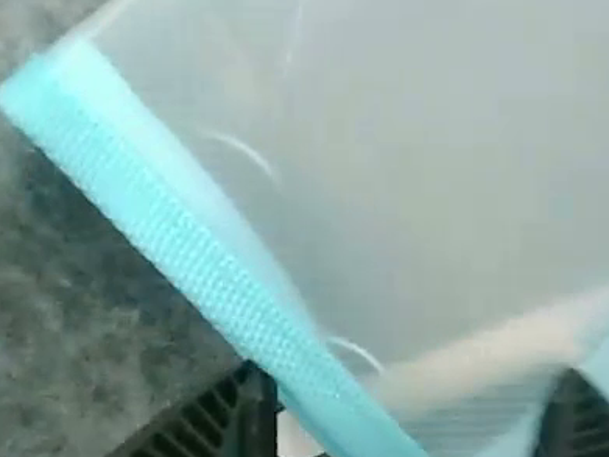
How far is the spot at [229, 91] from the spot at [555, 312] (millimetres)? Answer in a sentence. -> The spot at [229, 91] and the spot at [555, 312] are 85 millimetres apart.
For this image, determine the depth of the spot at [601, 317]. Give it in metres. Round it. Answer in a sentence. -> From where the picture was taken, the spot at [601, 317] is about 0.15 metres away.
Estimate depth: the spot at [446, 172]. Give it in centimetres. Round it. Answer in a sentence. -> Relative to the camera, the spot at [446, 172] sits at a depth of 15 centimetres.
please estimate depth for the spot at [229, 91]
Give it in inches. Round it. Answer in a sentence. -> The camera is separated from the spot at [229, 91] by 6 inches.
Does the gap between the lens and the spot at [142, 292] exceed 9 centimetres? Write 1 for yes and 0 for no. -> 1
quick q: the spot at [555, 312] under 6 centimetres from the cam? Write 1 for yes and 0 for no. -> 0
